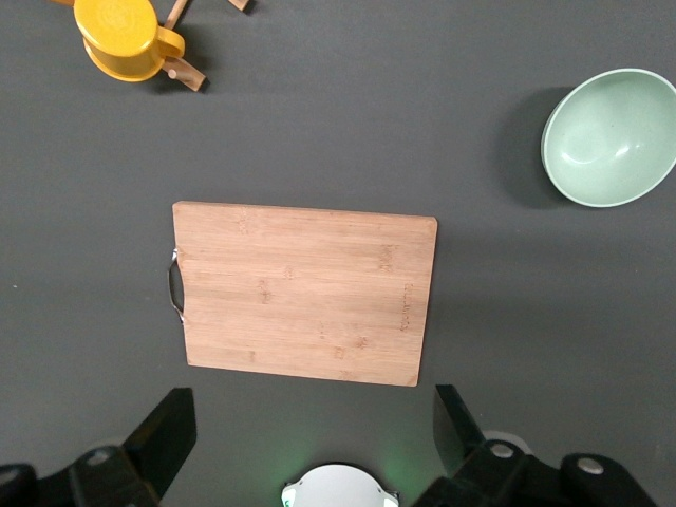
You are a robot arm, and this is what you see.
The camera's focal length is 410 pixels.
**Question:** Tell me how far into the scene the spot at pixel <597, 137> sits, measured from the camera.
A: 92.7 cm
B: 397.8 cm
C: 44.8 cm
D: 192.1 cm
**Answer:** C

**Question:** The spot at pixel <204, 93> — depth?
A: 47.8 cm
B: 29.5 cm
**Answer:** A

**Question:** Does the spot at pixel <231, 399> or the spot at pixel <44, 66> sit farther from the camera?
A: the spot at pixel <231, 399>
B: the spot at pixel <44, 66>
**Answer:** A

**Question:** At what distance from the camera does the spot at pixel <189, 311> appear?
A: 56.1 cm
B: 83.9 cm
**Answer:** A

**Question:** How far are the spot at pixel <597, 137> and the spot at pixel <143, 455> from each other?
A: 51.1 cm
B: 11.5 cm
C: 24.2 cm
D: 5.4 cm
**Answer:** A

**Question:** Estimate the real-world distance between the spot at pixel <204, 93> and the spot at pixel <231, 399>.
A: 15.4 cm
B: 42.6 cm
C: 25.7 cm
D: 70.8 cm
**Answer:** B

